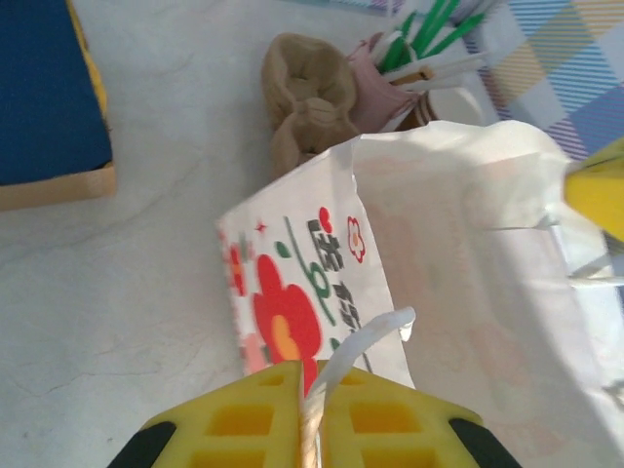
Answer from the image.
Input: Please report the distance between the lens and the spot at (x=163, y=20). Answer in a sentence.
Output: From the viewpoint of this photo, the spot at (x=163, y=20) is 48.9 cm away.
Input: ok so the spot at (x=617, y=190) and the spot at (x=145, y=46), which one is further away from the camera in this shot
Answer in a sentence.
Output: When the spot at (x=617, y=190) and the spot at (x=145, y=46) are compared by camera distance, the farther is the spot at (x=145, y=46).
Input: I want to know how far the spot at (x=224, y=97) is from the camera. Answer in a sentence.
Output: The camera depth at the spot at (x=224, y=97) is 48.8 cm.
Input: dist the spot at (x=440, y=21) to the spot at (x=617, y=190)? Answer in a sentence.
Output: A string stretched from the spot at (x=440, y=21) to the spot at (x=617, y=190) would measure 40.4 cm.
